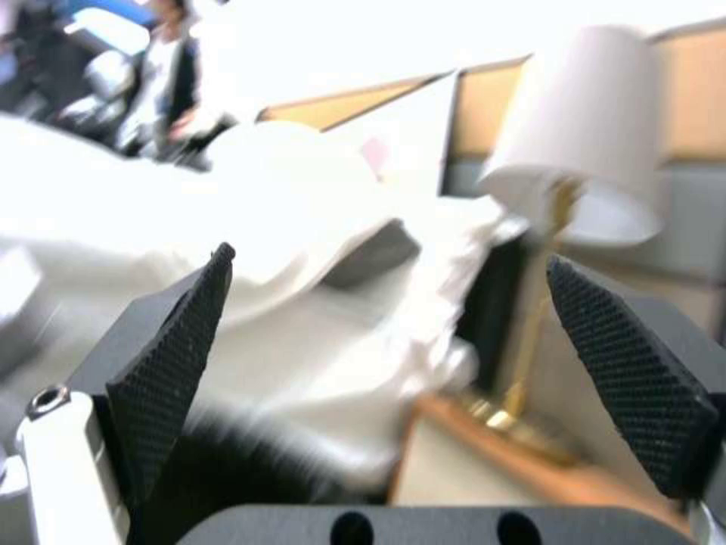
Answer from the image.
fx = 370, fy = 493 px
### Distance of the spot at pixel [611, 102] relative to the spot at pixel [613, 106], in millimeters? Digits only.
6

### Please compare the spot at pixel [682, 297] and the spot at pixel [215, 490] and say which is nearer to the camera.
spot at pixel [215, 490]

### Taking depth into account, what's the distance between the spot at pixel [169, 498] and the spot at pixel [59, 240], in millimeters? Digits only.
274

